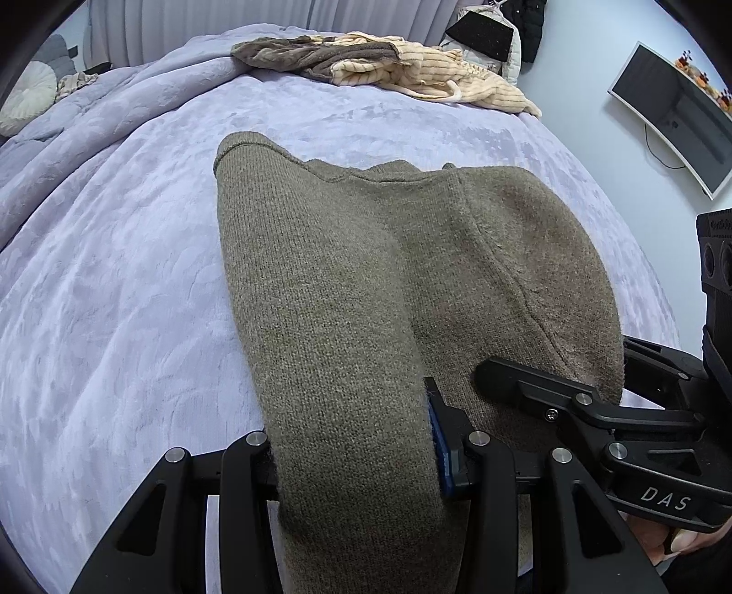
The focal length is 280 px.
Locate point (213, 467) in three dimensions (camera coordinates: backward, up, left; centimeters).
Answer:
(-6.3, -4.5, 4.5)

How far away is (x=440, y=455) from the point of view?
7.1 centimetres

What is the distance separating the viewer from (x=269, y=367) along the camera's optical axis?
0.252 feet

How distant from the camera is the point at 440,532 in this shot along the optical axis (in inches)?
2.37

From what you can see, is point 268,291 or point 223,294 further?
point 223,294

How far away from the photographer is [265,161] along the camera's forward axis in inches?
5.02

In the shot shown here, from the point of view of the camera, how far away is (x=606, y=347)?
96 millimetres

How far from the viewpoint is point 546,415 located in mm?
83

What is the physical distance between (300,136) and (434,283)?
313 mm

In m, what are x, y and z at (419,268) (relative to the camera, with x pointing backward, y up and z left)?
(-0.135, 0.021, -0.025)

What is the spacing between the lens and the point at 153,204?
0.227 metres

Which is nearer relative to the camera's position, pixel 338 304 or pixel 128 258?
pixel 338 304

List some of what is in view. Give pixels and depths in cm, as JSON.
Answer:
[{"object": "olive knit garment", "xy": [348, 283], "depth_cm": 9.7}]

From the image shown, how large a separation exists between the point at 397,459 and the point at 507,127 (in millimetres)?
727

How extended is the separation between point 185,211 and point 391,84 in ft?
1.692

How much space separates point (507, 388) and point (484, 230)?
0.265 ft

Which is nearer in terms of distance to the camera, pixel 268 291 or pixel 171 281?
pixel 268 291

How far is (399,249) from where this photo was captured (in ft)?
0.469
